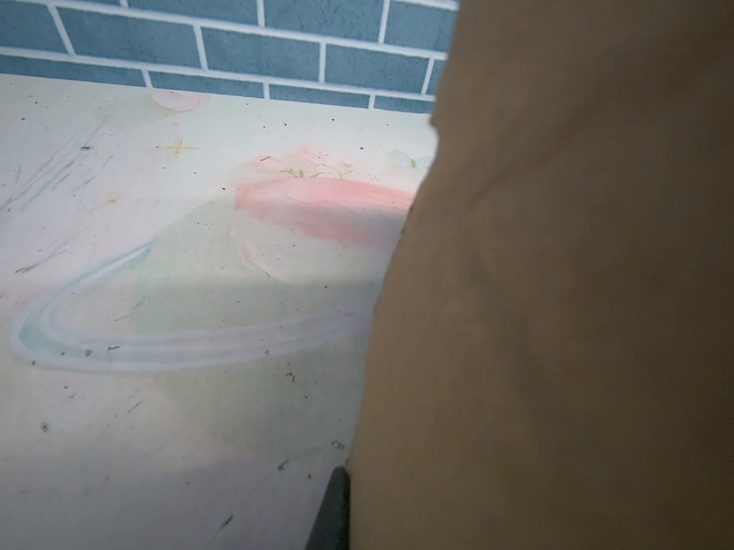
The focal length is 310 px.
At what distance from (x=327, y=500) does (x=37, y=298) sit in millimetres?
167

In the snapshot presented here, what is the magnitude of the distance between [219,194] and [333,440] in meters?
0.176

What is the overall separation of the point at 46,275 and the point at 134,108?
7.93 inches

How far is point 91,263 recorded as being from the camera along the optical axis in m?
0.160

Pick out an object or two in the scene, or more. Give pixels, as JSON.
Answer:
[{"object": "cardboard", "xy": [597, 285]}]

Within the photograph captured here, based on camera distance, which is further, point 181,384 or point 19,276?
point 19,276

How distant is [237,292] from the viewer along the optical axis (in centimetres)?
16.1

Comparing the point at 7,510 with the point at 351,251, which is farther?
the point at 351,251

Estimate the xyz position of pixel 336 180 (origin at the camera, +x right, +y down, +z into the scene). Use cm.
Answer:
(-2.6, -7.0, 25.4)

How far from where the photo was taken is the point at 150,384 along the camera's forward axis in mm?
122

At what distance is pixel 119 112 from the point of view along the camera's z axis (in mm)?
276

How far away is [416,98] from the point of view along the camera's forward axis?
16.09 inches

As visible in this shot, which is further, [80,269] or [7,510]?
[80,269]

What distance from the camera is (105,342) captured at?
13.1 centimetres

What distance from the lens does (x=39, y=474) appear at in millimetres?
95

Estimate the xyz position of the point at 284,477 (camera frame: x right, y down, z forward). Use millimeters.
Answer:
(-30, 69, 106)

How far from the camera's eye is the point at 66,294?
0.476 ft

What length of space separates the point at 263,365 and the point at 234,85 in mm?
349
